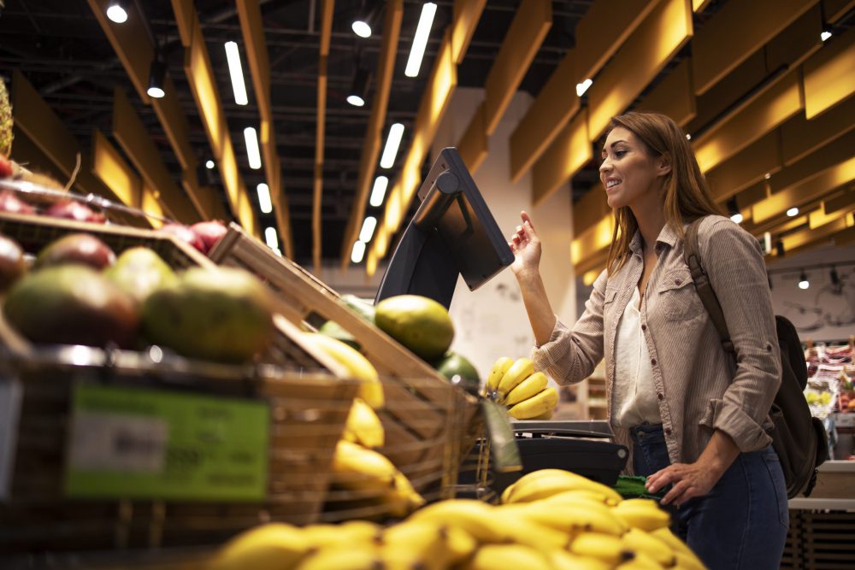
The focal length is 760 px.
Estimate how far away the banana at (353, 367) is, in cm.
106.8
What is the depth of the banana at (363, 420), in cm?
99.8
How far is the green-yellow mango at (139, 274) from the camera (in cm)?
87.8
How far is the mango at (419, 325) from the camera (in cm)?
121.2
